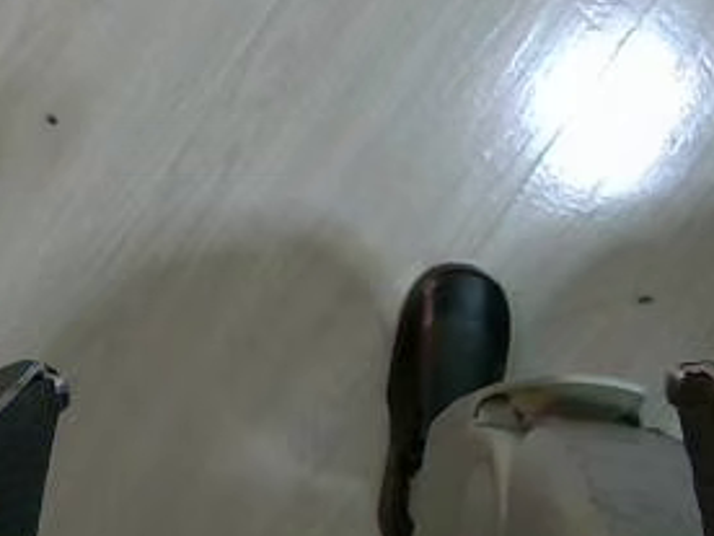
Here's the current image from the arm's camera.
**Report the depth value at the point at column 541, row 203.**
The distance between the lens and the point at column 541, row 203 is 66.3 centimeters.

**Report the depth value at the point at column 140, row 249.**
The distance between the lens and the point at column 140, row 249 is 65.6 centimeters.

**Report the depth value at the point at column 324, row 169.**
The distance between the lens and the point at column 324, row 169 is 65.4 centimeters.

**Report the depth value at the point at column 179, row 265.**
The distance between the lens and the point at column 179, row 265 is 65.8 centimeters.

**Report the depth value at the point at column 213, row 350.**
The distance between the lens and the point at column 213, row 350 is 66.7 centimeters.

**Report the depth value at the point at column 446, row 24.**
The distance between the lens and the point at column 446, row 24 is 64.2 centimeters.

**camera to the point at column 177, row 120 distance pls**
The camera is separated from the point at column 177, row 120 by 64.5 centimeters.

